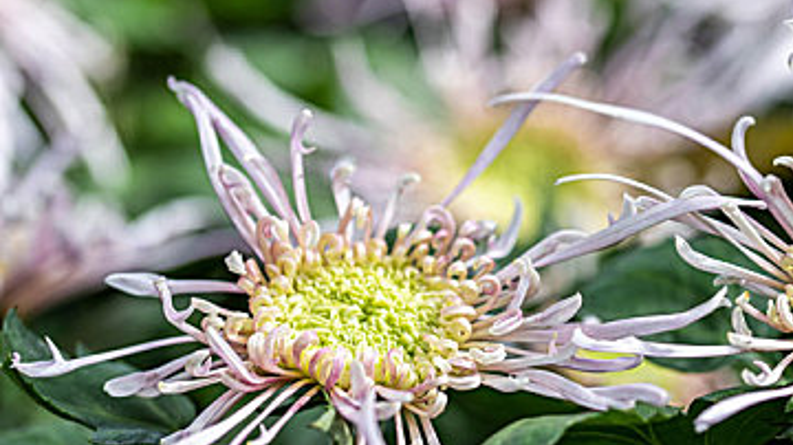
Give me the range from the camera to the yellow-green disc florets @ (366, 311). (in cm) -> 28.9
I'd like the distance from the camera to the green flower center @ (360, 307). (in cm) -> 28.9
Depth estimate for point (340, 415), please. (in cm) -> 27.3
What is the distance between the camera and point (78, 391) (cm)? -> 29.1
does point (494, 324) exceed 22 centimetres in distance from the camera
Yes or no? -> yes
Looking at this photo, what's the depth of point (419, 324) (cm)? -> 28.8
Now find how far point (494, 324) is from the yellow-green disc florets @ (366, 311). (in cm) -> 2.0
